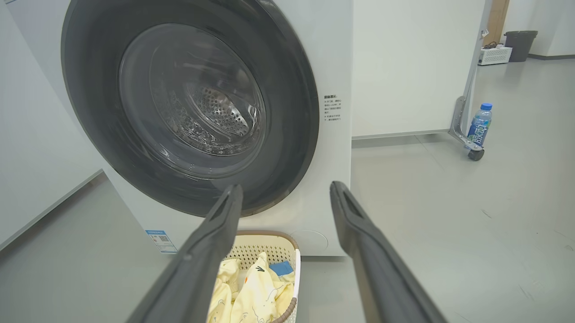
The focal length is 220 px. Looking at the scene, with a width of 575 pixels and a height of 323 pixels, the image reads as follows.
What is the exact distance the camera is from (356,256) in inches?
3.04

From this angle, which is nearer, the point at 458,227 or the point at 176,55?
the point at 176,55

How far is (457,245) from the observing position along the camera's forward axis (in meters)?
0.598

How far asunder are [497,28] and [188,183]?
3.361 meters

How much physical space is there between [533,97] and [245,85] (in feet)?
6.385

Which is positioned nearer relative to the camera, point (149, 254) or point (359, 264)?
point (359, 264)

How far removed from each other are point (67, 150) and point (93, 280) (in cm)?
68.5

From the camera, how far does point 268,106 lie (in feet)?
1.274

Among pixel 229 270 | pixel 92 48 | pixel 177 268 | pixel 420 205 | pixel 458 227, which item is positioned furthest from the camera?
pixel 420 205

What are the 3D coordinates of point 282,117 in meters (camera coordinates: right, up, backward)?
(-0.006, 0.072, -0.379)

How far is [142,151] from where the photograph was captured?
1.544 feet

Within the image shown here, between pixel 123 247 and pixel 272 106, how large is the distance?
30.49 inches

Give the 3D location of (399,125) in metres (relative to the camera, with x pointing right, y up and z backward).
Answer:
(0.527, 0.158, -1.032)

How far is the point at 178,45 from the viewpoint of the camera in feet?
1.237

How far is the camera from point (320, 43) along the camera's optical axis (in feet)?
1.091

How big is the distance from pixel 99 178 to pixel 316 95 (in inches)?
56.51

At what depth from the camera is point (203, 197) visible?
0.491 meters

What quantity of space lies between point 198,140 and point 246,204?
7.17 inches

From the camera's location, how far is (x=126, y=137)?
454 mm

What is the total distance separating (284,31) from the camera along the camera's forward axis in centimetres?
29.4

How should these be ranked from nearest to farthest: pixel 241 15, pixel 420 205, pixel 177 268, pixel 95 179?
pixel 177 268
pixel 241 15
pixel 420 205
pixel 95 179

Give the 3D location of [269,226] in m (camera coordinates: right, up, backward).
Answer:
(-0.042, -0.168, -0.557)

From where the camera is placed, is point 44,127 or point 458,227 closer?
point 458,227
